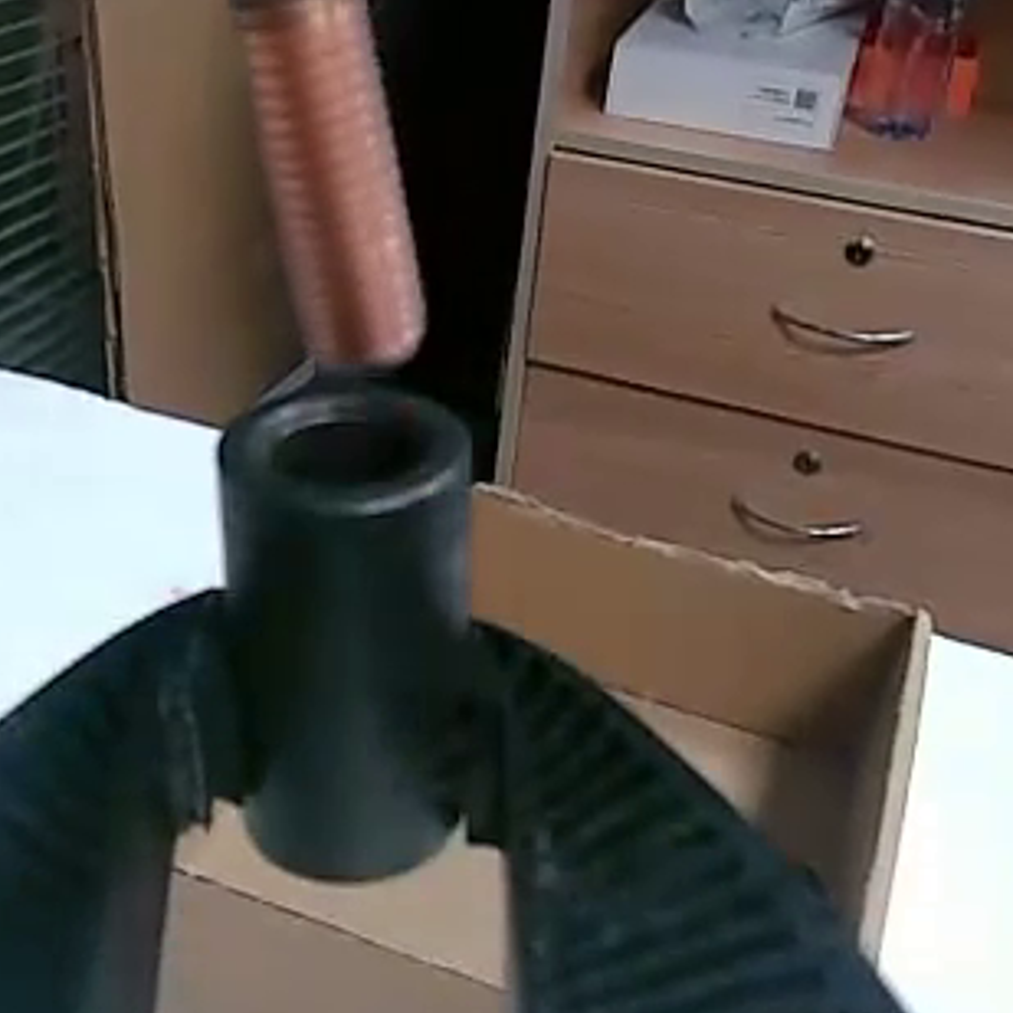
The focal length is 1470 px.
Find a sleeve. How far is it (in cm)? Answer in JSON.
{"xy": [345, 516], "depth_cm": 11.5}
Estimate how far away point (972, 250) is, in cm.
109.3
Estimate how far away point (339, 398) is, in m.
0.126
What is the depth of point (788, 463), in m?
1.239
